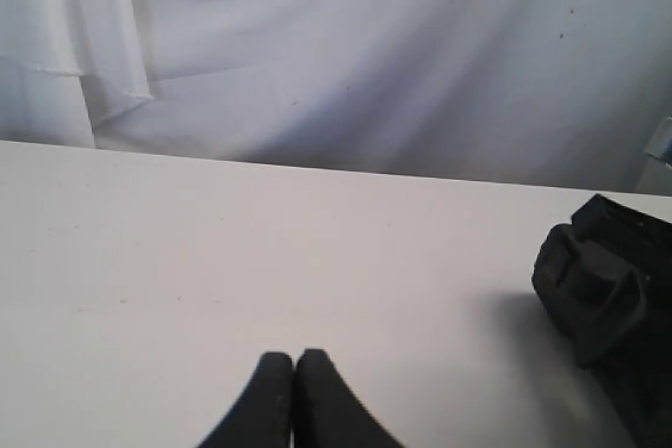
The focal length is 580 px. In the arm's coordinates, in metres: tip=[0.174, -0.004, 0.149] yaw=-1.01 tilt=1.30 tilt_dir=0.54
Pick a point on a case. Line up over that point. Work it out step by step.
Case: at (596, 292)
Spot straight below the gripper: below the image
Error right in the image ≈ 0.211 m
Error up in the image ≈ 0.224 m
Image right, in the arm's axes = (cos(yaw), sin(yaw)) = (cos(-1.01), sin(-1.01)) = (0.532, -0.847)
Image up, in the arm's axes = (-sin(yaw), cos(yaw)) = (0.847, 0.532)
Move = error right · image right + error up · image up = 0.211 · (0.532, -0.847) + 0.224 · (0.847, 0.532) = (0.302, -0.060) m
Target = tip + move = (0.174, -0.004) + (0.302, -0.060) = (0.476, -0.064) m
Distance to move = √(0.302² + (-0.060)²) = 0.308 m
Already lined up (within 0.02 m)? 0.308 ≥ 0.02, so no
